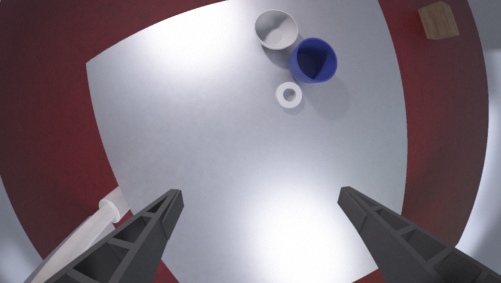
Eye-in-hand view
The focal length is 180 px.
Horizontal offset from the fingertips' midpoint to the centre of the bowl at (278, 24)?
about 0.233 m
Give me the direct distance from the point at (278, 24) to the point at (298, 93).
about 0.180 m
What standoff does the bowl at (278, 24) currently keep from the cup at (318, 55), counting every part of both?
about 0.011 m
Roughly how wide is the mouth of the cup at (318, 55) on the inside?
about 0.089 m
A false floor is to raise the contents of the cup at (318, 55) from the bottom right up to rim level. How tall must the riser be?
about 0.086 m
